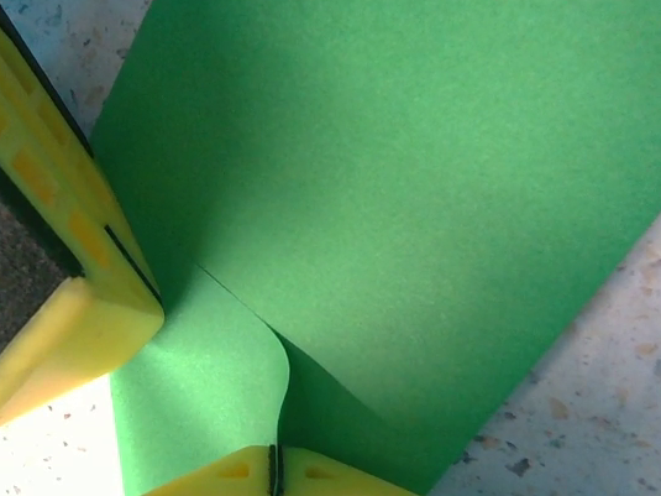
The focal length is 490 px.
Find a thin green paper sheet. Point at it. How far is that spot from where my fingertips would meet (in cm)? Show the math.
Where the fingertips would meet: at (279, 473), depth ≈ 9.3 cm
Thin green paper sheet: at (412, 173), depth ≈ 8.3 cm
Forward = object depth − fingertip depth = 8.3 − 9.3 = -1.0 cm
Right of the fingertips ≈ 2.3 cm
Down from the fingertips ≈ -5.5 cm
Total distance = √(forward² + right² + down²) = √((-1.0)² + 2.3² + (-5.5)²) = 6.0 cm
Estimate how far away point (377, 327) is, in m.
0.087
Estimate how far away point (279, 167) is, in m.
0.091
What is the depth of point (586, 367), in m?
0.075
